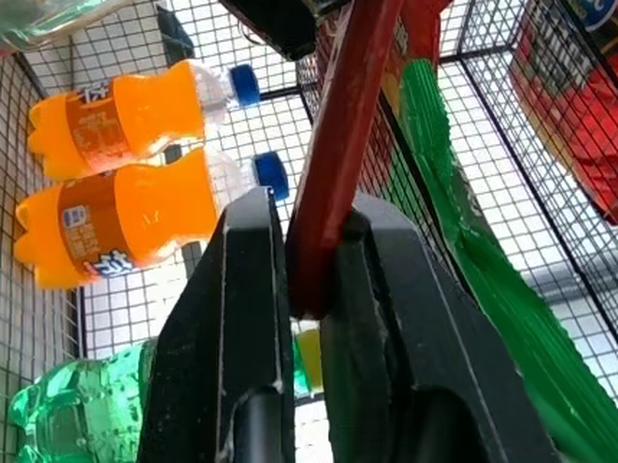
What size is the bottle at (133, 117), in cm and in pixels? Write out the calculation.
True size ≈ 16.4 cm
Edge pixels: (31, 148), (257, 81)
Apparent size = √((257 - 31)² + (148 - 81)²) = 236 px
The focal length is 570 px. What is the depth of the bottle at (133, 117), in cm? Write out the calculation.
Depth = focal length × true size / apparent size = 570 × 16.4 / 236 = 39.6 cm
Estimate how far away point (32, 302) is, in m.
0.332
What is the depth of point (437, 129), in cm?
20.1
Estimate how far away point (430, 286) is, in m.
0.070
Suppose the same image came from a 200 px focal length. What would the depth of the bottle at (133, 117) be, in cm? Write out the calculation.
Depth = focal length × true size / apparent size = 200 × 16.4 / 236 = 13.9 cm
